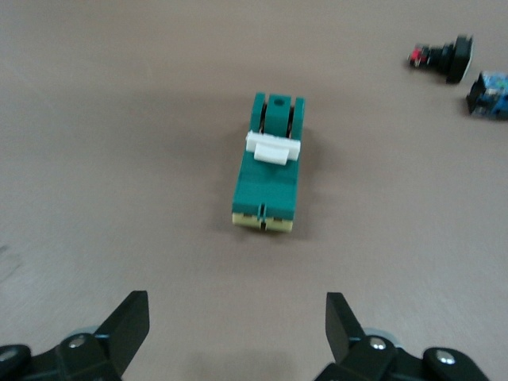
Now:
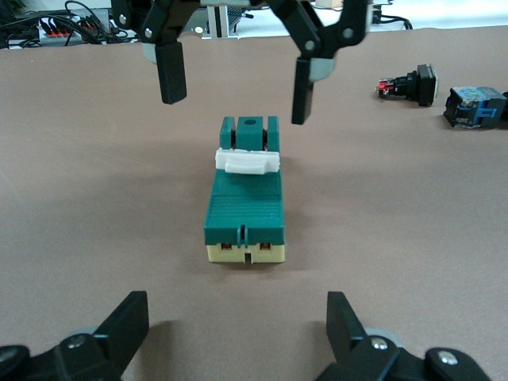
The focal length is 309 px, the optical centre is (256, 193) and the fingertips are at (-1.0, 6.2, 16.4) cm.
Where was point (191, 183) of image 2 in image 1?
[222, 145]
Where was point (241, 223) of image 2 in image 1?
[262, 201]
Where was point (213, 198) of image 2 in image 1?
[241, 175]
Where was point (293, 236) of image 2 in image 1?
[301, 210]
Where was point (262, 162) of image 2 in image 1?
[285, 152]
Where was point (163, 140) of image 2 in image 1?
[198, 92]
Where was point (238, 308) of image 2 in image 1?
[252, 264]
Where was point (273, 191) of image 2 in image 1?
[291, 175]
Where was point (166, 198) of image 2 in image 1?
[200, 157]
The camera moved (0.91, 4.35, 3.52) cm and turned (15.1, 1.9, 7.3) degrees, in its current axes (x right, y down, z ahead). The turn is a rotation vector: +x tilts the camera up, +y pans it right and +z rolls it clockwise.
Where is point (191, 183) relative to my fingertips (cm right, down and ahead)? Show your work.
Match in image 1: (222, 145)
Lens distortion: small
Without the rotation = (222, 145) rotated by (-15.1, -1.9, -7.3) degrees = (211, 232)
Shift in y = 232 - 183 = 49 px
Pixels from centre = 232 - 193 = 39 px
Depth = (focal length · move down - pixels from centre · move ahead) / shift = (309 · 4.35 - 39 · 3.52) / 49 = (1344.15 - 137.28) / 49 = 1206.87 / 49 = 24.6 cm
Right of the camera = (x - centre x) · depth / focal length = (191 - 256) · 24.6 / 309 = -5.2 cm
Down from the camera = (y - centre y) · depth / focal length = (183 - 193) · 24.6 / 309 = -0.8 cm
Offset = (right, down, depth) - fingertips = (-5.2, -0.8, 24.6) - (-1.0, 6.2, 16.4) = (-4.2, -7.0, 8.2) cm
Between the fingers? no
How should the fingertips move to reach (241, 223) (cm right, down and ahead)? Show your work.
Match in image 1: (262, 201)
Lens distortion: small
Without the rotation = (262, 201) rotated by (-15.1, -1.9, -7.3) degrees = (258, 285)
Shift in y = 285 - 223 = 62 px
Pixels from centre = 285 - 193 = 92 px
Depth = (focal length · move down - pixels from centre · move ahead) / shift = (309 · 4.35 - 92 · 3.52) / 62 = (1344.15 - 323.84) / 62 = 1020.31 / 62 = 16.5 cm
Right of the camera = (x - centre x) · depth / focal length = (241 - 256) · 16.5 / 309 = -0.8 cm
Down from the camera = (y - centre y) · depth / focal length = (223 - 193) · 16.5 / 309 = 1.6 cm
Offset = (right, down, depth) - fingertips = (-0.8, 1.6, 16.5) - (-1.0, 6.2, 16.4) = (0.2, -4.6, 0.1) cm
Between the fingers? no
